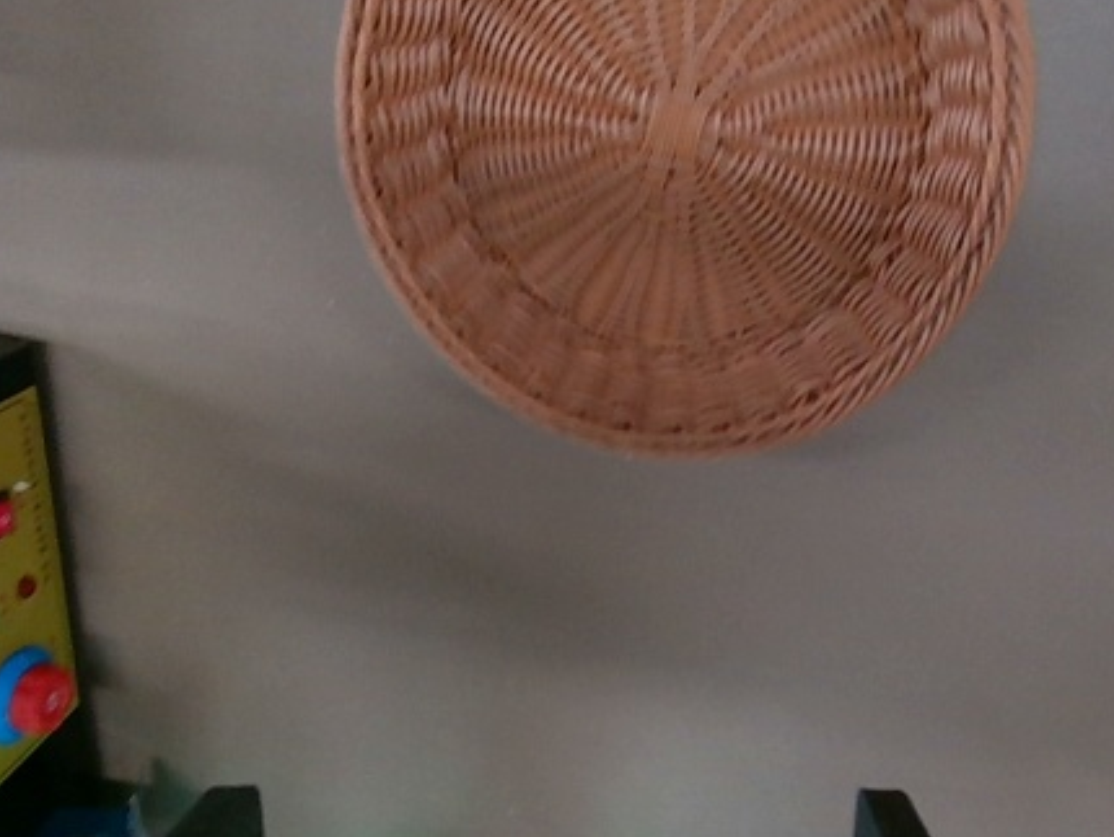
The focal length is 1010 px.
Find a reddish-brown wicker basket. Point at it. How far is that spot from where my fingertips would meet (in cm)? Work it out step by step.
Where the fingertips would meet: at (567, 804), depth ≈ 16.3 cm
Reddish-brown wicker basket: at (687, 130), depth ≈ 46.4 cm
Ahead = object depth − fingertip depth = 46.4 − 16.3 = 30.1 cm
Right of the fingertips ≈ 3.3 cm
Down from the fingertips ≈ -21.5 cm
Distance = √(ahead² + right² + down²) = √(30.1² + 3.3² + (-21.5)²) = 37.1 cm
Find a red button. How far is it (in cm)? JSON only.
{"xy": [42, 700], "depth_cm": 59.6}
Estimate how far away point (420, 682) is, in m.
0.636
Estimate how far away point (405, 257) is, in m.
0.471
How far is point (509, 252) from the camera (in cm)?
50.1
